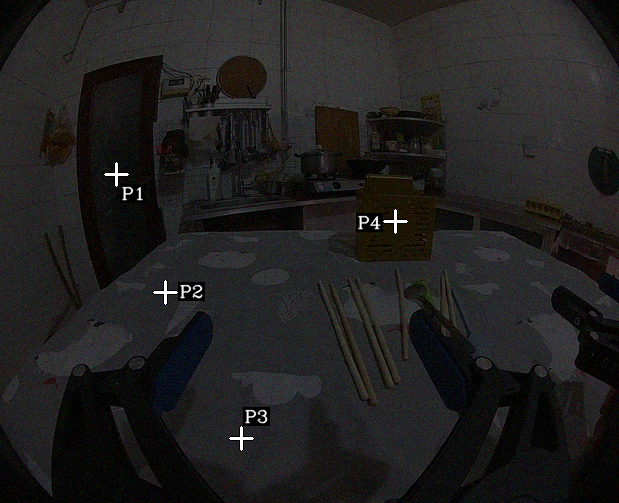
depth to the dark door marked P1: 1175 mm
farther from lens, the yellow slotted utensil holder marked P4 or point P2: the yellow slotted utensil holder marked P4
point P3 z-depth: 129 mm
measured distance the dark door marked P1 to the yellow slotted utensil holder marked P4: 1704 mm
